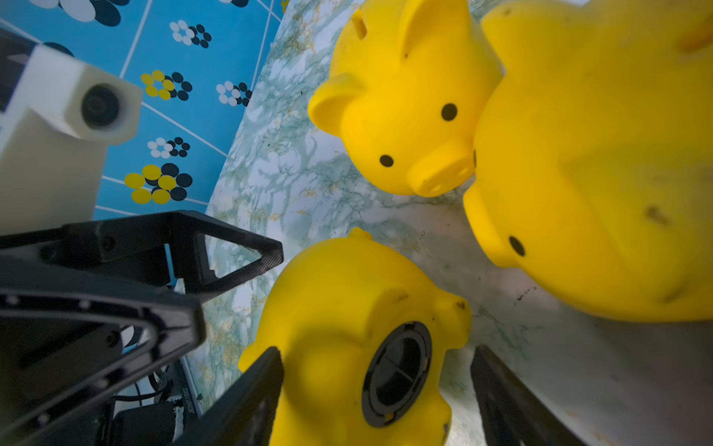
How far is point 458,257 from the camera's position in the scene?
0.551ft

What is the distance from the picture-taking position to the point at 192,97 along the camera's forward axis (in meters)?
0.492

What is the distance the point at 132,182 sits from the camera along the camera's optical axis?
0.466 metres

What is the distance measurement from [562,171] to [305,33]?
47.2cm

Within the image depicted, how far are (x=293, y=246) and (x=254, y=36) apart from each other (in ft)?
1.646

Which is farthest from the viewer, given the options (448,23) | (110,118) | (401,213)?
(401,213)

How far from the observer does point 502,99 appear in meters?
0.087

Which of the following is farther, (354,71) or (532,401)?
(354,71)

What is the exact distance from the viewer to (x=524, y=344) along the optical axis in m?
0.135

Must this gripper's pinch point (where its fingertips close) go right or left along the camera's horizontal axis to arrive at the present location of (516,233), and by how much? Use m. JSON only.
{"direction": "right", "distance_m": 0.049}

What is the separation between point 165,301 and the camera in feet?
0.276

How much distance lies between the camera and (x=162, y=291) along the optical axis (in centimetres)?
8.6

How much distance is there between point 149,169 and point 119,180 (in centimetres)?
4.8

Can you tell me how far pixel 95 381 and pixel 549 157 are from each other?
0.155 m

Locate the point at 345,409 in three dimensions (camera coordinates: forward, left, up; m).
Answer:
(0.087, 0.009, -0.062)

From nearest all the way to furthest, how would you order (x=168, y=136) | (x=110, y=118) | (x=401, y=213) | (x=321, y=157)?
(x=110, y=118) < (x=401, y=213) < (x=321, y=157) < (x=168, y=136)

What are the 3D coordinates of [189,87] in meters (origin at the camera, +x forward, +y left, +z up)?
(0.486, 0.353, 0.238)

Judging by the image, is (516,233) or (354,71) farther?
(354,71)

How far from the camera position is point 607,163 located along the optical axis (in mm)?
55

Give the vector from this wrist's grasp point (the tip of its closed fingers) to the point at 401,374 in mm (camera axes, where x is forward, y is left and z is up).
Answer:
(11, -13, -11)

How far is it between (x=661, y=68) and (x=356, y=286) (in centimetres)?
9.9

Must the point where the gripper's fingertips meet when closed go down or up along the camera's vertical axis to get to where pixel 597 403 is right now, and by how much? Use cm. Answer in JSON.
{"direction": "down", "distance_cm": 2.9}

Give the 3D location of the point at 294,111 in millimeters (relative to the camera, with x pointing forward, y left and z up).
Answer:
(364, 110, 146)

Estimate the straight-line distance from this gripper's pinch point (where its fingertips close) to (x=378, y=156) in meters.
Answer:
0.089

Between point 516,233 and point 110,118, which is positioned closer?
point 516,233

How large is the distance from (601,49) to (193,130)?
0.621 m

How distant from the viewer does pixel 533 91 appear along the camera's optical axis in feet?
0.242
